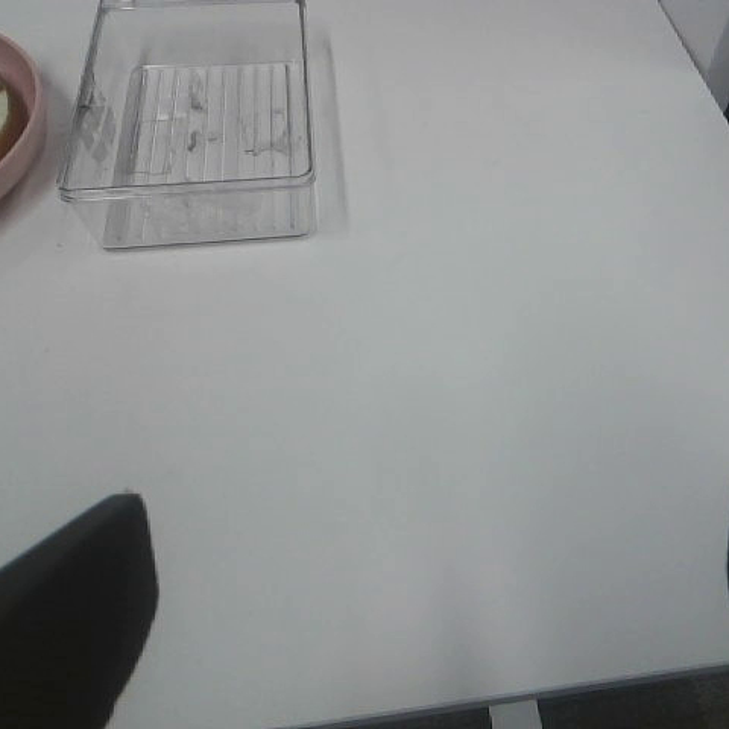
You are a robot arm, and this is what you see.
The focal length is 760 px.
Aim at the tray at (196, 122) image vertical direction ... up
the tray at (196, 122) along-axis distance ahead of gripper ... 42.1 cm
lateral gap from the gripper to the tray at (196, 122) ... left by 14.5 cm
